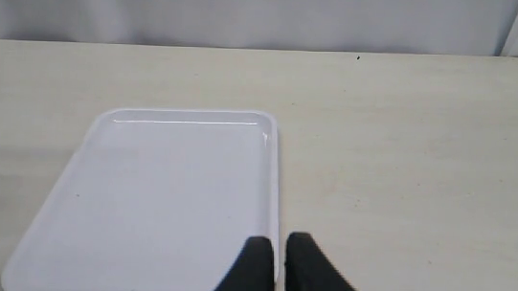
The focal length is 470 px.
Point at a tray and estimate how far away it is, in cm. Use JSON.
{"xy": [151, 211], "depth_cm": 41.5}
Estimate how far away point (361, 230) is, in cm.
40.3
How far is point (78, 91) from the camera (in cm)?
60.0
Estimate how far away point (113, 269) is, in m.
0.360
